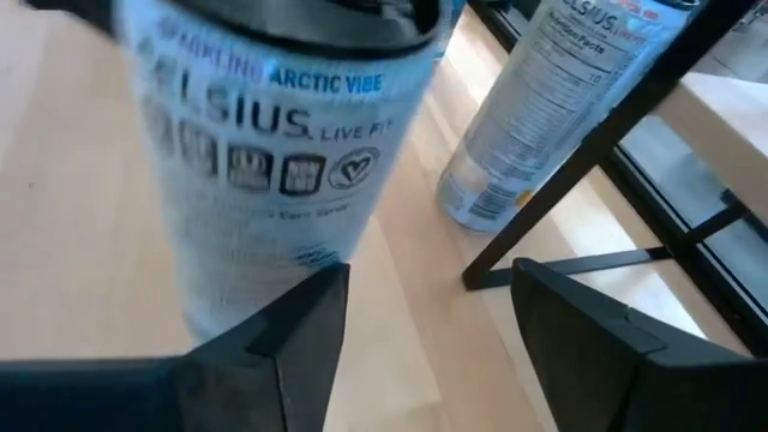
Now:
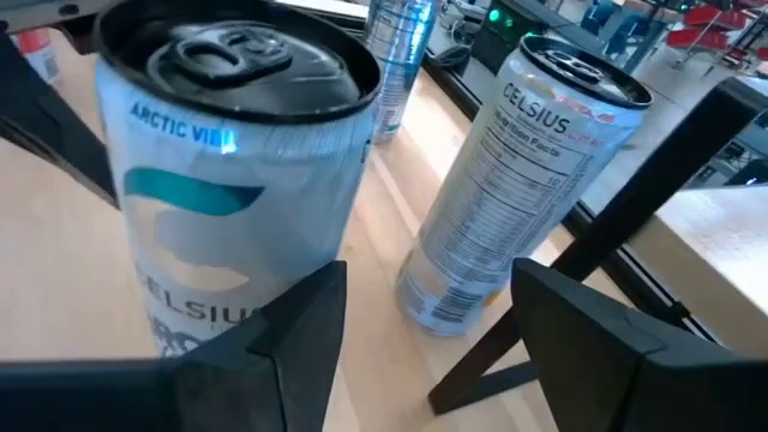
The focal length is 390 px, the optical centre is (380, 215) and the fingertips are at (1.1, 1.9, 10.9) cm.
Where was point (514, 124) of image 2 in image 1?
[565, 22]
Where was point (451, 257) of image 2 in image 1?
[494, 154]
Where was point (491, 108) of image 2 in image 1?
[545, 12]
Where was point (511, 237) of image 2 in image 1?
[550, 133]
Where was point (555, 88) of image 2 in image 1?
out of view
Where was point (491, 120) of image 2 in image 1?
[544, 22]
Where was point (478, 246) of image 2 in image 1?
[519, 143]
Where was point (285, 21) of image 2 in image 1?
out of view
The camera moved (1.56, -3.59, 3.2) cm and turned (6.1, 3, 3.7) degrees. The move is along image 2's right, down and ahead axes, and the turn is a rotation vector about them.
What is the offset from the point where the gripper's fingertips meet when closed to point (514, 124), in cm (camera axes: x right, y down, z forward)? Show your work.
In image 1: (565, 22)
Lens distortion: small
Corrected for the turn = (565, 22) rotated by (-6.1, -3, -3.7) degrees = (522, 65)
Disparity in y = 65 − 124 = -59 px
Pixels from centre = 65 − 215 = -150 px
Depth = (focal length × move down − pixels from centre × move ahead) ÷ disparity = (390 × (-3.59) − (-150) × 3.2) ÷ (-59) = (-1400.1 − (-480)) ÷ (-59) = -920.1 ÷ (-59) = 15.6 cm
Right of the camera = (x − centre x) × depth ÷ focal length = (514 − 380) × 15.6 ÷ 390 = 5.4 cm
Down from the camera = (y − centre y) × depth ÷ focal length = (124 − 215) × 15.6 ÷ 390 = -3.6 cm
From the fingertips = (right, down, depth) − fingertips = (5.4, -3.6, 15.6) − (1.1, 1.9, 10.9) = (4.3, -5.5, 4.7) cm
Would the fingertips close on that exact spot? no
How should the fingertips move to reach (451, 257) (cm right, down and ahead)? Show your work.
In image 1: (494, 154)
Lens distortion: small
Corrected for the turn = (494, 154) rotated by (-6.1, -3, -3.7) degrees = (468, 190)
Disparity in y = 190 − 257 = -67 px
Pixels from centre = 190 − 215 = -25 px
Depth = (focal length × move down − pixels from centre × move ahead) ÷ disparity = (390 × (-3.59) − (-25) × 3.2) ÷ (-67) = (-1400.1 − (-80)) ÷ (-67) = -1320.1 ÷ (-67) = 19.7 cm
Right of the camera = (x − centre x) × depth ÷ focal length = (451 − 380) × 19.7 ÷ 390 = 3.6 cm
Down from the camera = (y − centre y) × depth ÷ focal length = (257 − 215) × 19.7 ÷ 390 = 2.1 cm
From the fingertips = (right, down, depth) − fingertips = (3.6, 2.1, 19.7) − (1.1, 1.9, 10.9) = (2.5, 0.2, 8.8) cm
Would the fingertips close on that exact spot? no
